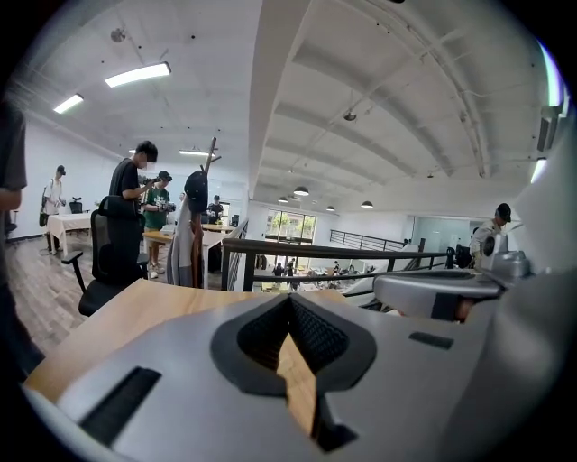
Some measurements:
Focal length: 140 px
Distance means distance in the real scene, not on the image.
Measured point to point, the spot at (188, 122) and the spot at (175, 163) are one hundred eighty-nine centimetres apart.
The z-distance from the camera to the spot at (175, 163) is three hundred ninety centimetres.
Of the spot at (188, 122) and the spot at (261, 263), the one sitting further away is the spot at (261, 263).
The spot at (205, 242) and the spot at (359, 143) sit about four hundred thirty-one centimetres from each other.
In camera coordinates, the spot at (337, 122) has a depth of two hundred seventy-three centimetres.
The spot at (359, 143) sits three hundred twenty-two centimetres from the camera.
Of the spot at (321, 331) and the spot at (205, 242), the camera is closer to the spot at (321, 331).
